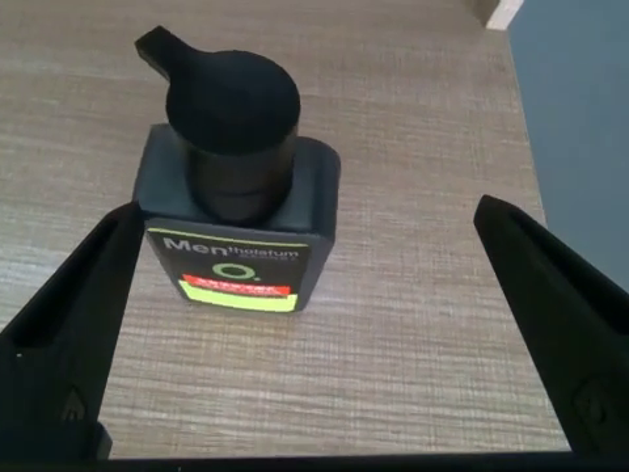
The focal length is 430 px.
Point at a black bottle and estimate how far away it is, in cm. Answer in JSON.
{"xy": [236, 194], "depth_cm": 10.4}
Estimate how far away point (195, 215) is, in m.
0.119
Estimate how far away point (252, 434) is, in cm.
18.7
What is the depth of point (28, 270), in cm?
20.3
